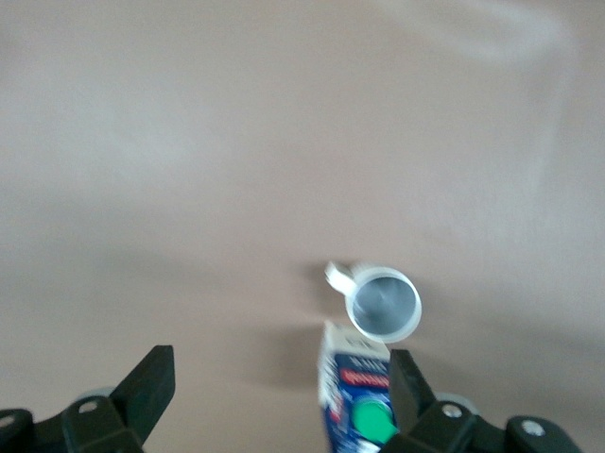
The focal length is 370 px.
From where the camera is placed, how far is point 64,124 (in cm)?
51.5

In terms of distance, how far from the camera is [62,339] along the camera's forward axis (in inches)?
21.04

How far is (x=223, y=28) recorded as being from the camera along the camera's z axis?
50.1 cm

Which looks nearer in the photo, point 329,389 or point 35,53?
point 329,389

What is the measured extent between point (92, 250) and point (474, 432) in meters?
0.555

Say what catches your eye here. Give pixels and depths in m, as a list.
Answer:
- cup (385, 305): 0.512 m
- milk (363, 402): 0.360 m

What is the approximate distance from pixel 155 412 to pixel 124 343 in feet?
1.513

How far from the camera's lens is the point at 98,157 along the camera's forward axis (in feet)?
1.695

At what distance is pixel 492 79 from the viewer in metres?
0.497

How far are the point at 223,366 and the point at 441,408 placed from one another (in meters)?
0.477

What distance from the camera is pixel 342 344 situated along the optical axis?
1.469 ft

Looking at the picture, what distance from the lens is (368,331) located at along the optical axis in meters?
0.435

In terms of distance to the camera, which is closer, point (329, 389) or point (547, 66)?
point (329, 389)

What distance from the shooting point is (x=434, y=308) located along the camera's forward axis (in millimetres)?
517

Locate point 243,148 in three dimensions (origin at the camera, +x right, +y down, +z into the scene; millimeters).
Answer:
(-86, -114, 511)

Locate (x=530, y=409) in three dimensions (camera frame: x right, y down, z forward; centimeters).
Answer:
(32.4, 25.7, 52.2)

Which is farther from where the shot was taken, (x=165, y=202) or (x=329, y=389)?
(x=165, y=202)

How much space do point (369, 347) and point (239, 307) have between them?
0.626 feet
